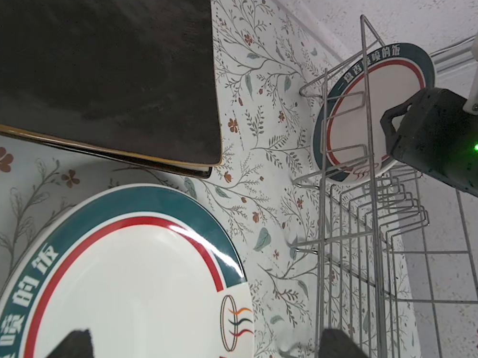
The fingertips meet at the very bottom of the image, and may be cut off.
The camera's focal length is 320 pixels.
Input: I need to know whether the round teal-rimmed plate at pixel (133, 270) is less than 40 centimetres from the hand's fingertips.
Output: Yes
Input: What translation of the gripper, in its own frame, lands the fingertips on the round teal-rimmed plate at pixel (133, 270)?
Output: Left by 5.4 centimetres, down by 9.2 centimetres, forward by 12.6 centimetres
